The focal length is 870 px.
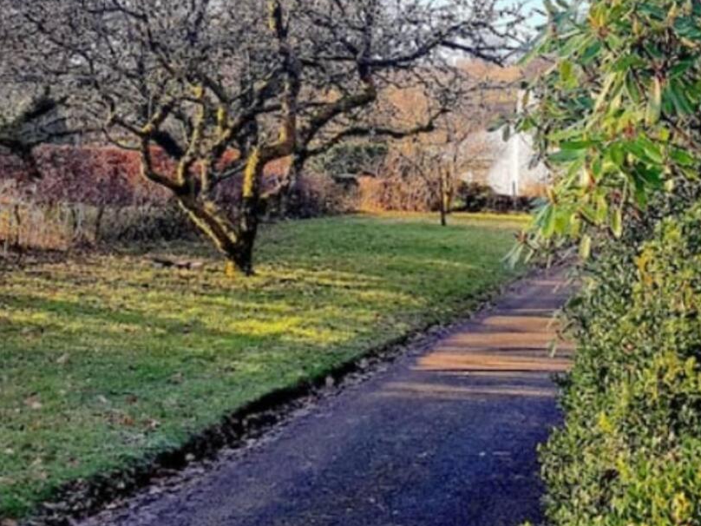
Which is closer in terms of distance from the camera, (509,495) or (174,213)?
(509,495)

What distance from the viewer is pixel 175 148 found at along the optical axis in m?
12.5

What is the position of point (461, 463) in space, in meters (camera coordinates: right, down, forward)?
(0.69, 1.24, 5.39)

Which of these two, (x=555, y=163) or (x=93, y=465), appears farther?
(x=93, y=465)

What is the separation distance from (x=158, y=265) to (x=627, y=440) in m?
11.7

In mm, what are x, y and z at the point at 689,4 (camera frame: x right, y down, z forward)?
(982, -750, 2398)

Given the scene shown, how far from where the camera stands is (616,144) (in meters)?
2.14

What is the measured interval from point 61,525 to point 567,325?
2.74 metres

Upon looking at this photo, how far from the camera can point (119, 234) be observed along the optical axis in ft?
51.5

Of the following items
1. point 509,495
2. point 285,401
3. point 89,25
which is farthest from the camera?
point 89,25

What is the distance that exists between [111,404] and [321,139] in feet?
24.6

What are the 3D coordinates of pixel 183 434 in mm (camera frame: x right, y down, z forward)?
(-1061, 1101, 5839)

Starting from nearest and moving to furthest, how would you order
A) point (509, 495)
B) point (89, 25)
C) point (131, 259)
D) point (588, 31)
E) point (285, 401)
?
point (588, 31)
point (509, 495)
point (285, 401)
point (89, 25)
point (131, 259)

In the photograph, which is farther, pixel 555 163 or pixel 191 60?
pixel 191 60

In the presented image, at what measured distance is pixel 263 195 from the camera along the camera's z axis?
12774 mm

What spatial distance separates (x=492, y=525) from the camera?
4418mm

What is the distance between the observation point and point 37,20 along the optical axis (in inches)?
371

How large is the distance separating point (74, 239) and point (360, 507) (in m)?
11.0

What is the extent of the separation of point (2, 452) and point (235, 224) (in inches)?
336

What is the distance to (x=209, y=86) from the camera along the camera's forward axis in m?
10.7

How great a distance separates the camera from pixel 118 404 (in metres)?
6.42

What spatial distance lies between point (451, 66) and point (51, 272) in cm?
608

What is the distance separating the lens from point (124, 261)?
543 inches
